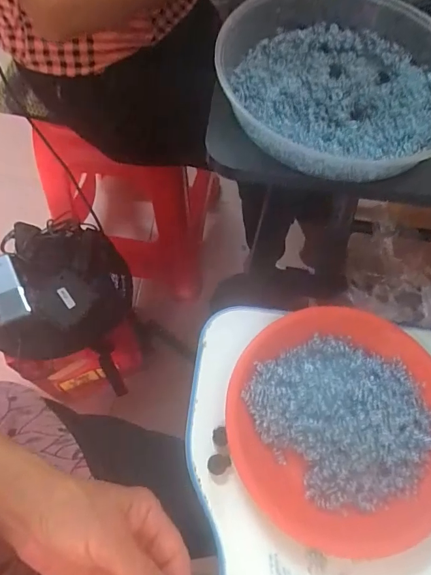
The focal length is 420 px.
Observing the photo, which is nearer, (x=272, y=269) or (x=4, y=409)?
(x=4, y=409)

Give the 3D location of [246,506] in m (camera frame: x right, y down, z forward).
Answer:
(0.025, 0.178, 0.340)

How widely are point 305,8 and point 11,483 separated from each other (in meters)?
0.50

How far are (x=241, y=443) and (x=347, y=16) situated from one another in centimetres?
44.6

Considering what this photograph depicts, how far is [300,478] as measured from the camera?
0.34 m

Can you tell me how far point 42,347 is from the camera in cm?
68.1

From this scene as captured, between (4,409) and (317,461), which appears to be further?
(4,409)

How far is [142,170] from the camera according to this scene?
3.894ft

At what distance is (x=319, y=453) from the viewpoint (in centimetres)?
34.0

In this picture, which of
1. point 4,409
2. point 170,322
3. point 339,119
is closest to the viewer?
point 339,119

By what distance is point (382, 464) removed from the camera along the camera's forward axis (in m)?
0.34

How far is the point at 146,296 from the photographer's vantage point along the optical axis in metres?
1.08

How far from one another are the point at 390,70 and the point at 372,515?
416 mm

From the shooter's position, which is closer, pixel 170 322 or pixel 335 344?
pixel 335 344

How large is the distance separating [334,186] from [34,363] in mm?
628

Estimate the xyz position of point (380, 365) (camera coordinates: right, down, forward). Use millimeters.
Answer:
(149, 70, 375)

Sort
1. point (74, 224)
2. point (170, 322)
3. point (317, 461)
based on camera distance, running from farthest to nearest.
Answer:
point (170, 322) → point (74, 224) → point (317, 461)

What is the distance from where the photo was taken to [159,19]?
623mm

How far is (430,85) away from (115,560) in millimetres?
483

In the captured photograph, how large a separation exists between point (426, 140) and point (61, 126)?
1.822 feet

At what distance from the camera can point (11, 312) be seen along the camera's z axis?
2.233 feet

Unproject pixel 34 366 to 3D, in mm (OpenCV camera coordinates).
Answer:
(-304, 134, 717)

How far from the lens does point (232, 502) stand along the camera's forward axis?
1.119 feet
